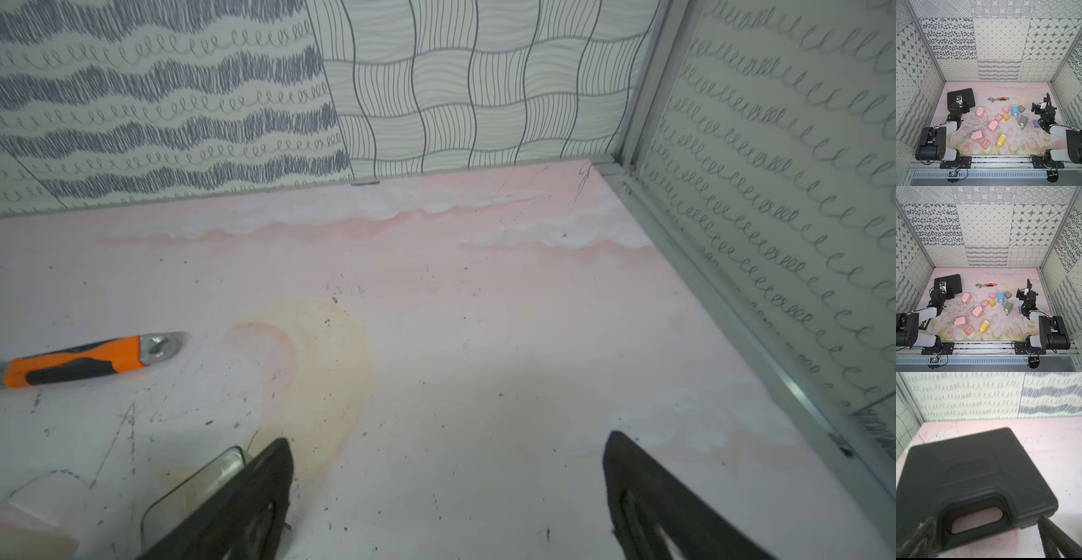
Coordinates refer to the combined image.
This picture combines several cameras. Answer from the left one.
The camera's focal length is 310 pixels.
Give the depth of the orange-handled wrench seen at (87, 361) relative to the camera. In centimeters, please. 24
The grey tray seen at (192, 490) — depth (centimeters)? 19
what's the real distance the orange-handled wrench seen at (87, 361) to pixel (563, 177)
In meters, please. 0.48
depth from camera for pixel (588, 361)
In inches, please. 9
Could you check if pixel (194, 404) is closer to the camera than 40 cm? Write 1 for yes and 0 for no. 1
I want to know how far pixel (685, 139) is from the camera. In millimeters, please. 371
